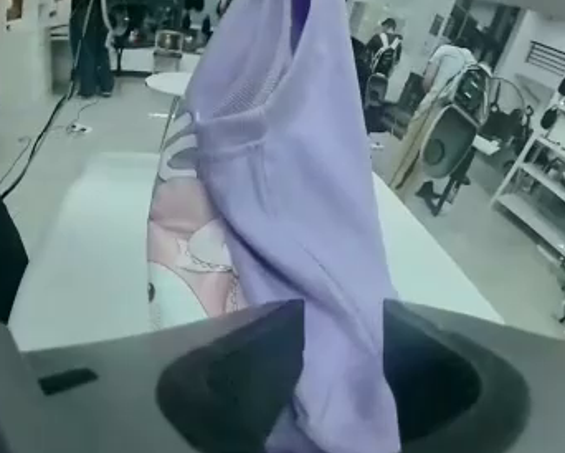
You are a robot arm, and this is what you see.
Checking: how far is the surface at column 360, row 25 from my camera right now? About 292.5 centimeters.
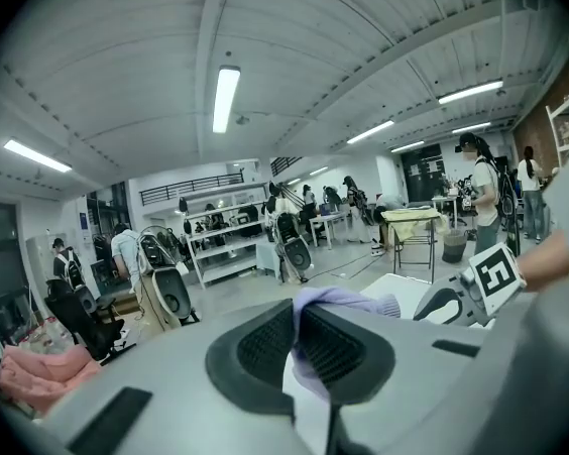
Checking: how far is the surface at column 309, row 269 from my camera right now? About 265.8 centimeters.
